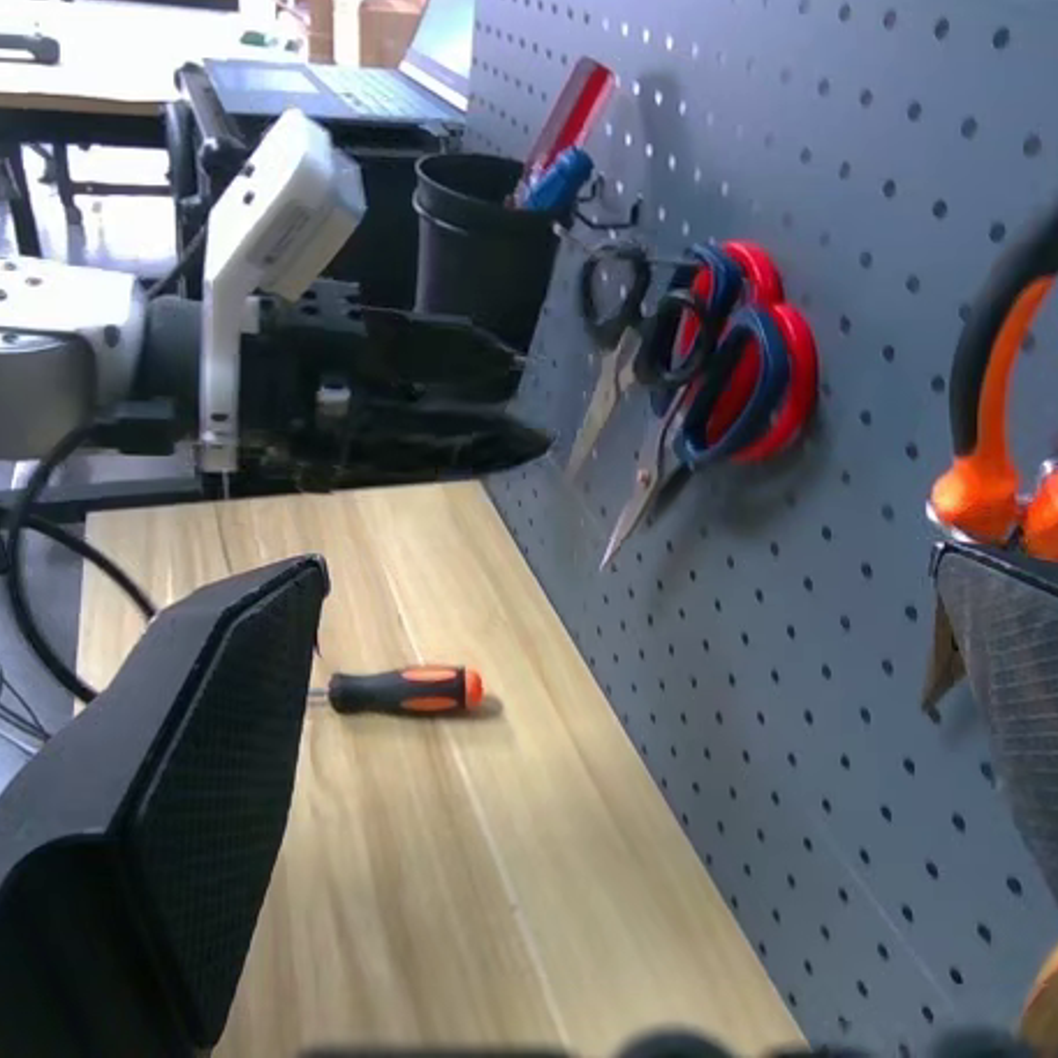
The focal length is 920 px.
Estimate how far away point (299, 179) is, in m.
0.26
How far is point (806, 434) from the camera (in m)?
0.34
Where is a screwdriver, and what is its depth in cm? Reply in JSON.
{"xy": [420, 688], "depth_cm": 49.6}
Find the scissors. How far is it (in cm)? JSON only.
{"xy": [688, 443], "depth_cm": 37.4}
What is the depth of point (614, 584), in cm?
50.8
